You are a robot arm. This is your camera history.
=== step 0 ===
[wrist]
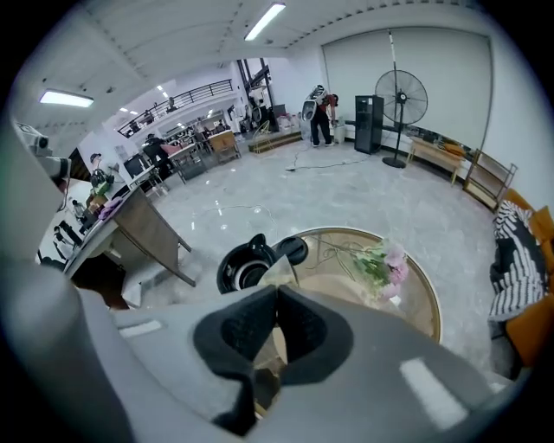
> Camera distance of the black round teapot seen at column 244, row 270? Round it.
0.2 metres
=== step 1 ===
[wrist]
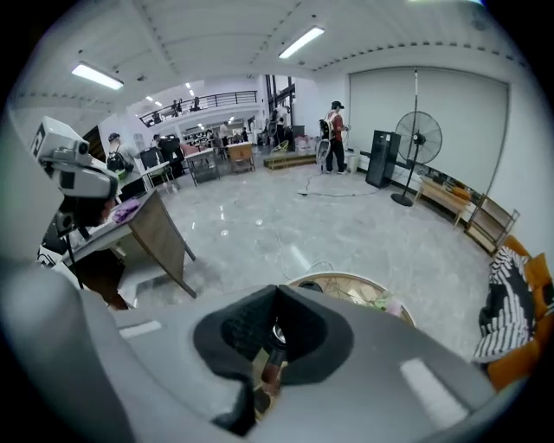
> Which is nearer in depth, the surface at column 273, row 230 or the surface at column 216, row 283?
the surface at column 216, row 283
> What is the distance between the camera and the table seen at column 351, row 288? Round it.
0.4 metres
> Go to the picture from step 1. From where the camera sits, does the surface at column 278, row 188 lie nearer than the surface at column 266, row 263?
no
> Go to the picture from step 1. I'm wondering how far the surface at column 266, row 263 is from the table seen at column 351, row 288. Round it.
0.8 metres
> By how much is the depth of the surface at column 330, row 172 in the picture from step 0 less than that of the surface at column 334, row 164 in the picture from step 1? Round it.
1.3 metres
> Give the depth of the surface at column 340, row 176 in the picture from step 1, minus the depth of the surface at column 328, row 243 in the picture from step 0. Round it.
2.3 metres
